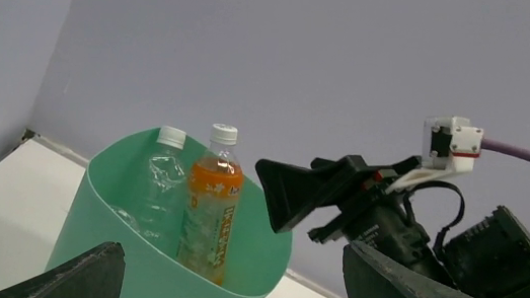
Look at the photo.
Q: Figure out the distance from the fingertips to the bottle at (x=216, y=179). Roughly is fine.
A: About 12in.
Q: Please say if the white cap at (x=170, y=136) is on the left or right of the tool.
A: Left.
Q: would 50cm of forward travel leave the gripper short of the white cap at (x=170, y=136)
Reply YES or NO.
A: NO.
